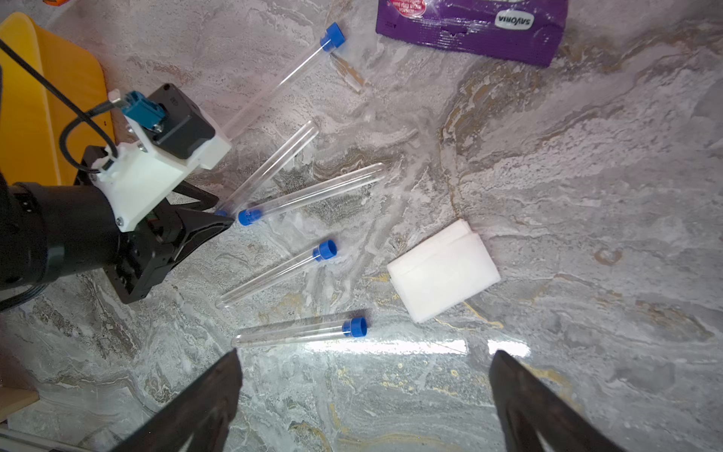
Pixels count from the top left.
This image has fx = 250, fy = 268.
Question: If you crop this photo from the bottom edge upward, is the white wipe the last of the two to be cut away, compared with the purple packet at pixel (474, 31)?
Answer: No

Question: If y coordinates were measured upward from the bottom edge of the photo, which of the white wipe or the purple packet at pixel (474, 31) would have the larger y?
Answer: The purple packet

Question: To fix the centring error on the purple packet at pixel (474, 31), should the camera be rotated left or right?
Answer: Right

